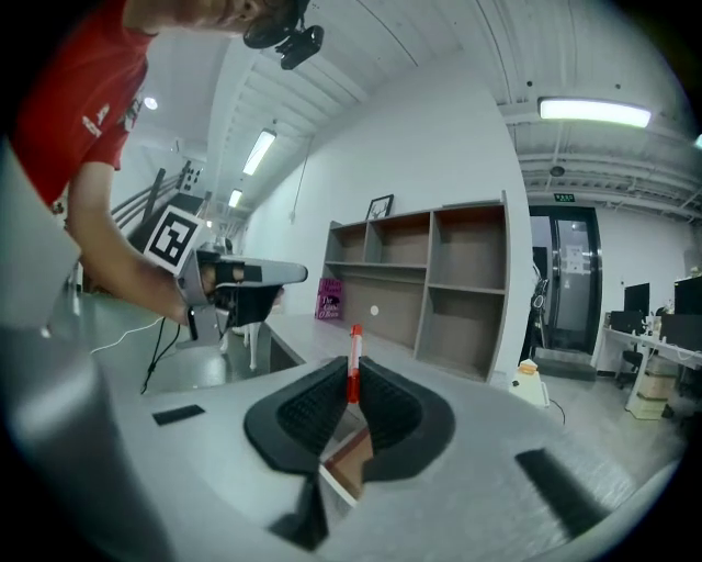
How much distance separates the camera from the spot at pixel (350, 227)?
Answer:
About 89.6 cm
How much distance separates the camera from the spot at pixel (241, 182)?
Answer:
About 302.0 cm
How much distance separates the camera from the spot at pixel (240, 360)?
Answer:
About 99.3 cm
How much distance separates the camera from the spot at pixel (229, 370)?
Answer:
About 84.8 cm
How much distance separates the camera from the spot at pixel (302, 166)?
Answer:
About 188.2 cm
How much distance separates the camera from the spot at pixel (337, 267)?
Answer:
About 102.5 cm
From the camera, how far is the spot at pixel (415, 182)?
Answer:
About 75.3 cm
